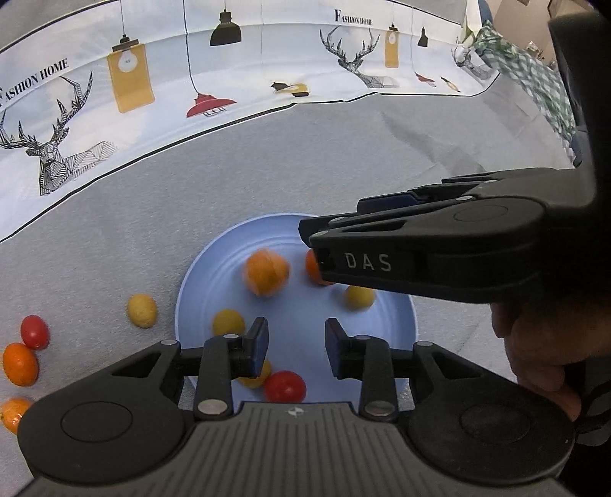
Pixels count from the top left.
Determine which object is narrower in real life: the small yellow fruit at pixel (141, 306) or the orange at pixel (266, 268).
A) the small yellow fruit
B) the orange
A

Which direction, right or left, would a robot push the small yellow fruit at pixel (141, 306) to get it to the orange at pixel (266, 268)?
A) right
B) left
A

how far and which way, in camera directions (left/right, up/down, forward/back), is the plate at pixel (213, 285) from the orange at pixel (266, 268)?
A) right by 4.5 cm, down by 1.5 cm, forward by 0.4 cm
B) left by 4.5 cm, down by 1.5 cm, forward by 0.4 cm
B

